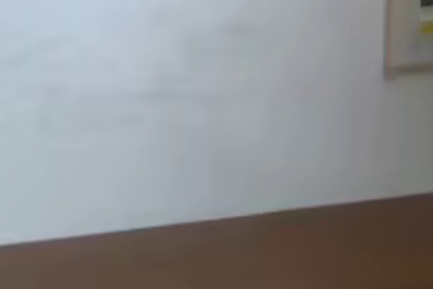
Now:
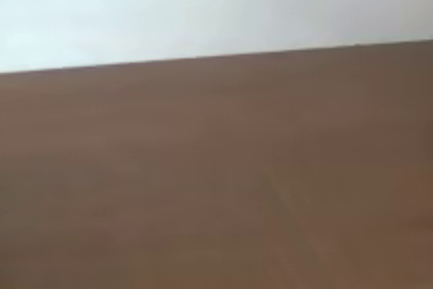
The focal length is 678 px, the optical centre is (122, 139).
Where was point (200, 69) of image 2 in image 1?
[137, 244]
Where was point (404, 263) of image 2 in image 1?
out of view
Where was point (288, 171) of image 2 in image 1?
out of view
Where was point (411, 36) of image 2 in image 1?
[328, 202]
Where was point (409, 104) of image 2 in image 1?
[326, 276]
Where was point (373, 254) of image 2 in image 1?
out of view
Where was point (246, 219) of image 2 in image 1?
out of view
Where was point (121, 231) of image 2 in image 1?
out of view
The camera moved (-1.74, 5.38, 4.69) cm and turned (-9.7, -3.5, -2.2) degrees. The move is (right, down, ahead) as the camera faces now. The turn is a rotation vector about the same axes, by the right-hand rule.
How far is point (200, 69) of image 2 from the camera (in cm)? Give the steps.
In image 1: (137, 244)
Lens distortion: small
With the camera's turn undone = (137, 244) rotated by (9.7, 3.5, 2.2) degrees = (176, 130)
Parallax in y = 130 - 69 = 61 px
Pixels from centre = 130 - 139 = -9 px
Depth = (focal length * move down - pixels from centre * move ahead) / parallax = (678 * 5.38 - (-9) * 4.69) / 61 = (3647.64 - (-42.21)) / 61 = 3689.85 / 61 = 60.5 cm
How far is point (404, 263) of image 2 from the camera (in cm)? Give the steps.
In image 1: out of view, so can't triangulate
Depth ~ 36.3 cm
